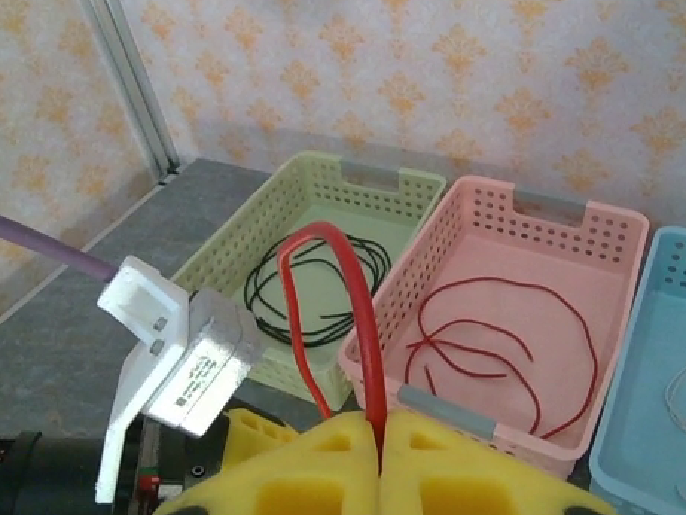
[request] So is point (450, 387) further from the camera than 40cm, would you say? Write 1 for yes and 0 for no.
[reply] 1
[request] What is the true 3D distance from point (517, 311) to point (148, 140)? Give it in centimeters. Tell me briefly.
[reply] The distance from point (517, 311) to point (148, 140) is 62.8cm.
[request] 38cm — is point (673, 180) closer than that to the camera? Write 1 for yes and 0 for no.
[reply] 0
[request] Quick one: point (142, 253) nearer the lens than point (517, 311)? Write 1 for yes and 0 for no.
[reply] 0
